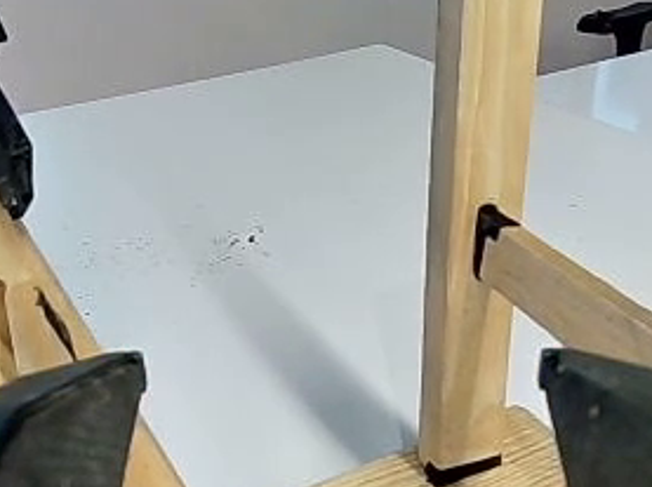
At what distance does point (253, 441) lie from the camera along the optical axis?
36.3cm

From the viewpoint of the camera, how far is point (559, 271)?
0.695ft

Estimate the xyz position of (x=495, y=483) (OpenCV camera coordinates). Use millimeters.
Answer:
(74, 105, 298)

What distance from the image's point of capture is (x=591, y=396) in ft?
0.277

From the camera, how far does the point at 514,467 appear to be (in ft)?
1.004

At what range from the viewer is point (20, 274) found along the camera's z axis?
0.795 ft

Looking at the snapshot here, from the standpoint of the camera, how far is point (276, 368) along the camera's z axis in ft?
1.374

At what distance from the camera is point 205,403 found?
1.299ft

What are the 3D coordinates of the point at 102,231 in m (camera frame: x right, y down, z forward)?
(-0.183, -0.008, 0.603)

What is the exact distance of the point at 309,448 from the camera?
35.2 cm

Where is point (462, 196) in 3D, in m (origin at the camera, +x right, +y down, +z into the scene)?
(0.047, -0.016, 0.244)

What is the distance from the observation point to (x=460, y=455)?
0.296 meters
